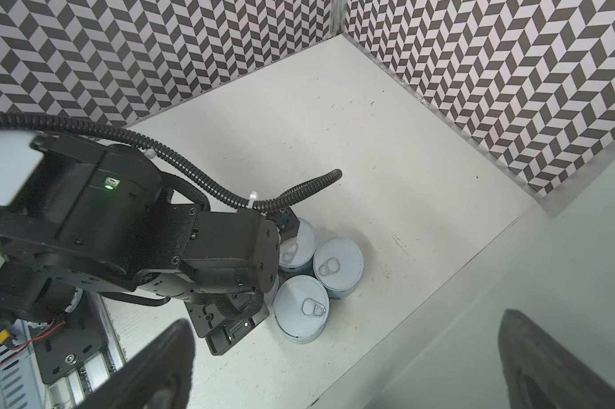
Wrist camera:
Along the direction of approach, how far does the pale pull-tab lid at pixel (331,266) lie ahead of the tips?
That'd be 0.27 m.
